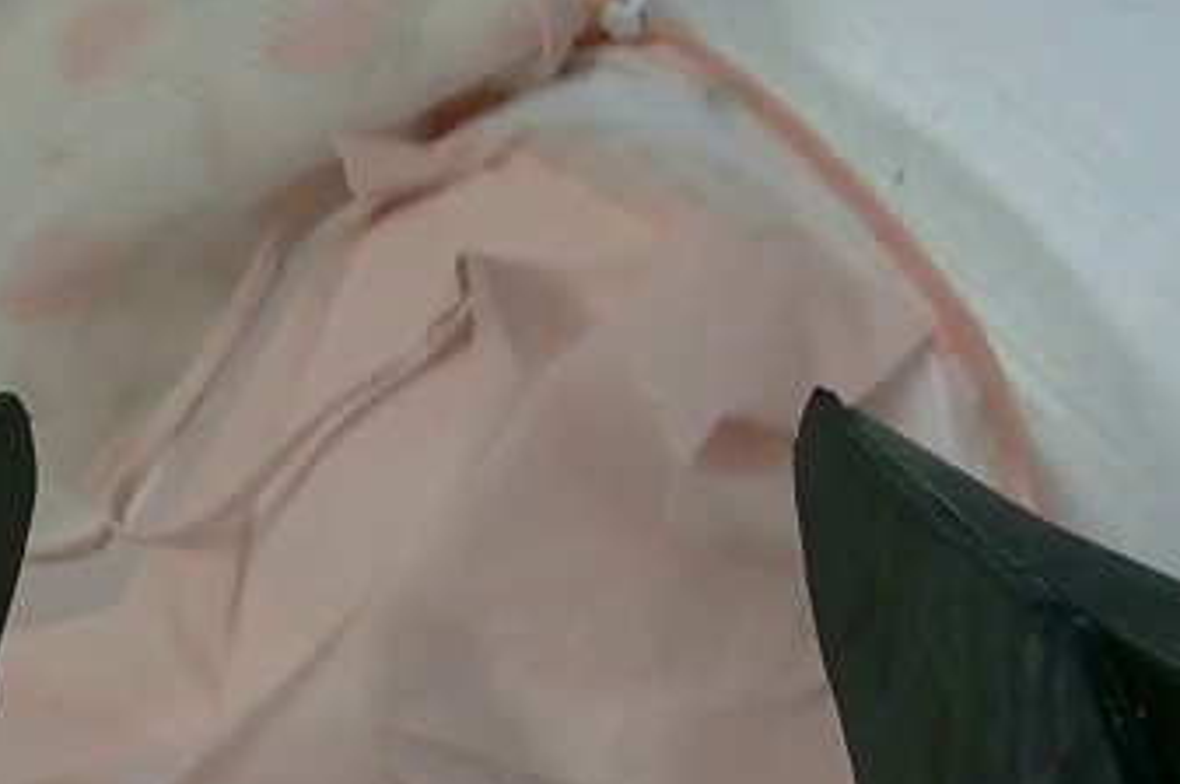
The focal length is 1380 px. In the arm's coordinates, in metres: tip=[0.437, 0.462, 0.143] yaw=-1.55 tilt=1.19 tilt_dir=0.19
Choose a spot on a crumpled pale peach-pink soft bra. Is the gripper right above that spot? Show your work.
Crumpled pale peach-pink soft bra: pixel (498, 761)
Where the gripper would land: (615, 504)
Offset right in the picture ≈ -0.023 m
Offset up in the picture ≈ -0.039 m
Picture right, in the arm's axes = (cos(yaw), sin(yaw)) = (cos(-1.55), sin(-1.55)) = (0.021, -1.000)
Picture up, in the arm's axes = (-sin(yaw), cos(yaw)) = (1.000, 0.021)
Move = offset right × picture right + offset up × picture up = -0.023 × (0.021, -1.000) + (-0.039) × (1.000, 0.021) = (-0.039, 0.022) m
Goal = tip + move = (0.437, 0.462) + (-0.039, 0.022) = (0.398, 0.484) m
Length of the move = √((-0.039)² + 0.022²) = 0.045 m
Lined up (within 0.02 m)? 0.045 ≥ 0.02, so no
